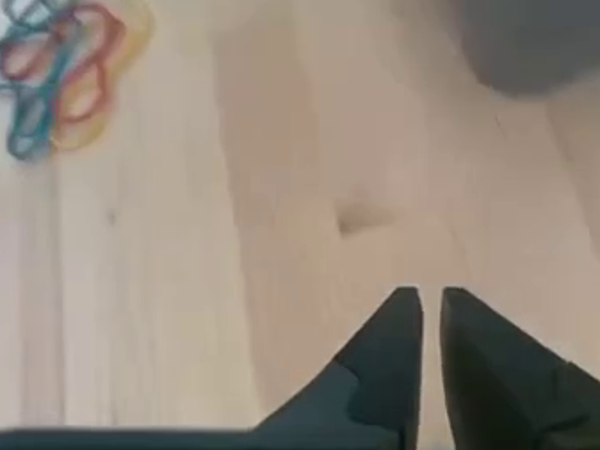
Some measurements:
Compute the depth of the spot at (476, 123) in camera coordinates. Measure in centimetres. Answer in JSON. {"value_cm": 23.5}
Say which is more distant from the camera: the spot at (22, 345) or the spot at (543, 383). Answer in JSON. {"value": "spot at (22, 345)"}
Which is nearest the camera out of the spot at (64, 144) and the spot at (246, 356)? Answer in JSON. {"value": "spot at (246, 356)"}
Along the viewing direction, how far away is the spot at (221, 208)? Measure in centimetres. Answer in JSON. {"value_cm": 27.0}
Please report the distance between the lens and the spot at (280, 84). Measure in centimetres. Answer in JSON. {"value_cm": 28.1}
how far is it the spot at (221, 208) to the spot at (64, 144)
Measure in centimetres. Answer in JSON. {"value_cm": 10.8}
